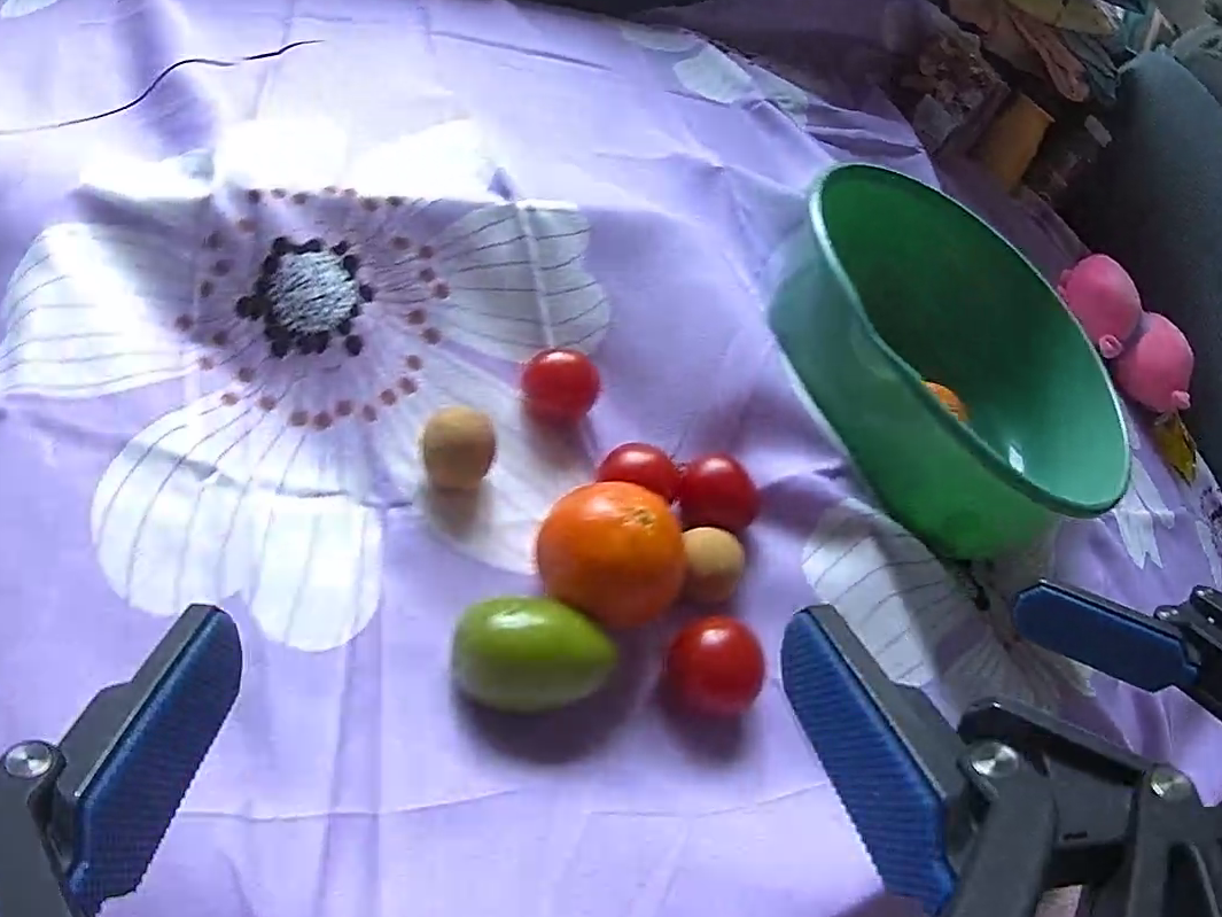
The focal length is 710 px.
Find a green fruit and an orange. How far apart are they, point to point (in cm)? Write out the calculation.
Green fruit: at (527, 654), depth ≈ 17.7 cm
Orange: at (609, 546), depth ≈ 19.4 cm
Difference across the image ≈ 3.5 cm
Depth difference = 19.4 − 17.7 = 1.7 cm
Straight-line distance = √(difference across the image² + depth difference²) = √(3.5² + 1.7²) = 3.9 cm
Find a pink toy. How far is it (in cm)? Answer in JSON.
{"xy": [1120, 328], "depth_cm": 47.3}
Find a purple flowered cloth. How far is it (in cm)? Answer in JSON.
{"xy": [74, 312], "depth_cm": 19.8}
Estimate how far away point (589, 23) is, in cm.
50.0
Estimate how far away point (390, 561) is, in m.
0.21
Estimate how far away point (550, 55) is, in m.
0.44
